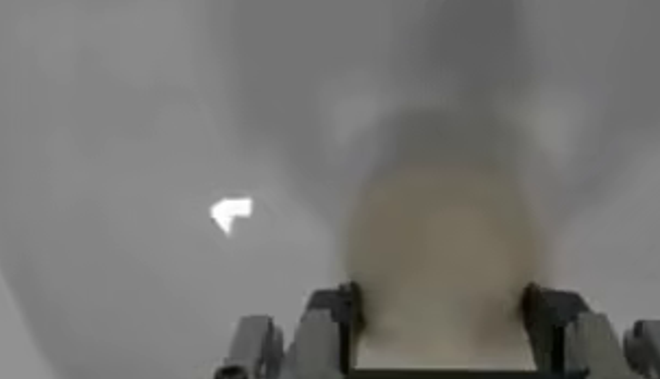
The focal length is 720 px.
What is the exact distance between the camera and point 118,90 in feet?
0.793

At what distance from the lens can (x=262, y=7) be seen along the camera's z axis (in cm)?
23.9

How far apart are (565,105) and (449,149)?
0.146ft

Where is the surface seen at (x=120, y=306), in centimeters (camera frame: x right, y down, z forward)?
(-7.0, 3.9, 25.7)

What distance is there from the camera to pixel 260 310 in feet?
0.859

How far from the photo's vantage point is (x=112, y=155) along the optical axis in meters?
0.247

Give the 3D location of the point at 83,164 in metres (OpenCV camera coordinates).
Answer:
(-0.081, -0.009, 0.247)

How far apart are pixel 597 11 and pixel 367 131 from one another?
9.2 centimetres

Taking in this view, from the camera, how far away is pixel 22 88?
0.237 meters

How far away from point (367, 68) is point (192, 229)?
0.270ft

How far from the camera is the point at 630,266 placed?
25.6 cm

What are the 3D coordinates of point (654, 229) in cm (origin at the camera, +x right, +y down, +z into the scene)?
(12.0, 1.5, 25.4)

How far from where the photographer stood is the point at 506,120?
0.248 metres

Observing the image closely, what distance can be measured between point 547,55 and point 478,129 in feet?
0.119

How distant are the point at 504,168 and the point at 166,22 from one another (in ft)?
0.413

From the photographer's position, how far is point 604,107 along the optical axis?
0.810 ft

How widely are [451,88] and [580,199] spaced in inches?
2.46

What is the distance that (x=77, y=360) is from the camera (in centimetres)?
25.8
